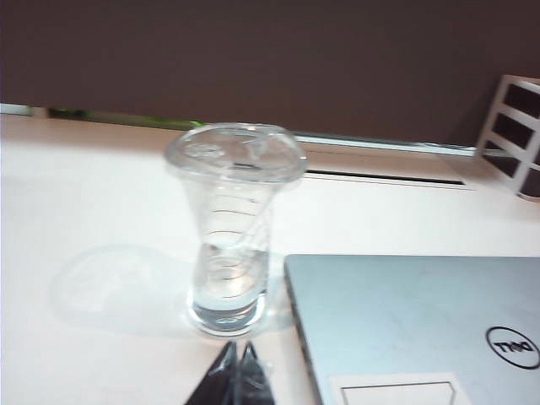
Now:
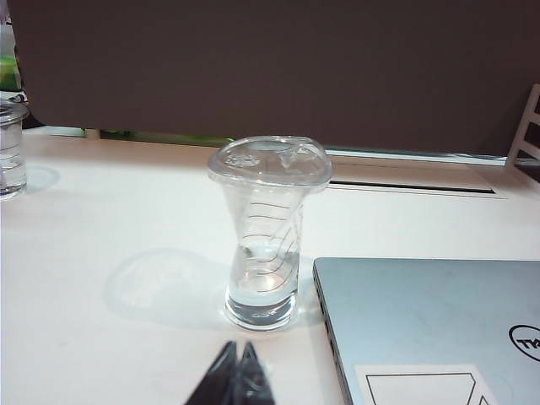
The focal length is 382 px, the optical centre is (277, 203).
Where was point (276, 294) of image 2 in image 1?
[244, 298]
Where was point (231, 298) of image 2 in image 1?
[195, 301]
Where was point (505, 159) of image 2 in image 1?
[473, 150]
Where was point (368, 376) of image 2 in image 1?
[343, 389]
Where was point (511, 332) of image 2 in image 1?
[488, 335]
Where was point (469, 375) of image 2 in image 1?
[448, 383]
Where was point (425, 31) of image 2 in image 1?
[400, 15]
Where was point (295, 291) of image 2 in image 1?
[264, 291]
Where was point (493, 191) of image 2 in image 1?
[462, 183]
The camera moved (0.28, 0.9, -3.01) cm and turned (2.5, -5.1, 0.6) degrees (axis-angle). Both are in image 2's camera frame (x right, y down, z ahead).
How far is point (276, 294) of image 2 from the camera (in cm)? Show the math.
In image 1: (244, 298)
Lens distortion: small
Corrected for the turn = (244, 298) rotated by (-2.5, 5.1, -0.6) degrees = (279, 316)
Disparity in y = 316 - 294 = 22 px
Pixels from centre = 316 - 203 = 113 px
Depth = (focal length * move down - pixels from centre * move ahead) / disparity = (382 * 0.9 - 113 * (-3.01)) / 22 = (343.8 - (-340.13)) / 22 = 683.93 / 22 = 31.1 cm
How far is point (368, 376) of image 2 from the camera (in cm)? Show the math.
In image 1: (343, 389)
Lens distortion: small
Corrected for the turn = (343, 389) rotated by (-2.5, 5.1, -0.6) degrees = (383, 413)
Disparity in y = 413 - 376 = 37 px
Pixels from centre = 413 - 203 = 210 px
Depth = (focal length * move down - pixels from centre * move ahead) / disparity = (382 * 0.9 - 210 * (-3.01)) / 37 = (343.8 - (-632.1)) / 37 = 975.9 / 37 = 26.4 cm
